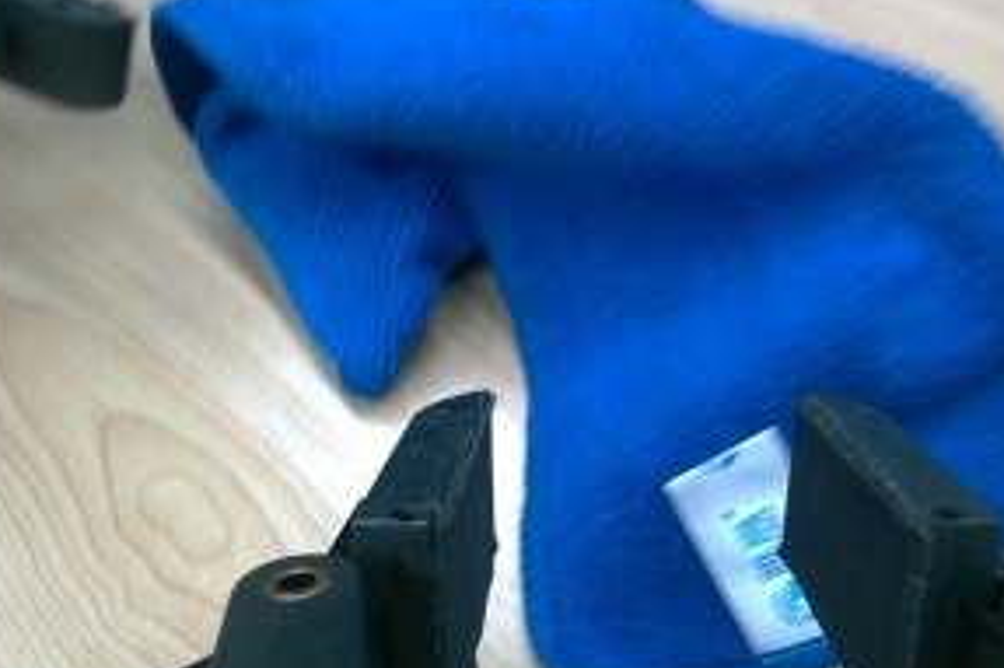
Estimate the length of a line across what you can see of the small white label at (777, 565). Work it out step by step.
True span ≈ 3.4 cm
Opposite edges: (720, 456), (816, 639)
Span in pixels = sqrt((816 - 720)^2 + (639 - 456)^2) = 207 px
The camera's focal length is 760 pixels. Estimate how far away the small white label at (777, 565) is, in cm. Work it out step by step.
Distance = focal length * true span / span in pixels = 760 * 3.4 / 207 = 12.5 cm
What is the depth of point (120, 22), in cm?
14.8
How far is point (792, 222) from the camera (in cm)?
14.7
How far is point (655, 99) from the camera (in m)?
0.140
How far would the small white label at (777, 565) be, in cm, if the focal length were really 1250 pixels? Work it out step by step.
Distance = focal length * true span / span in pixels = 1250 * 3.4 / 207 = 20.5 cm
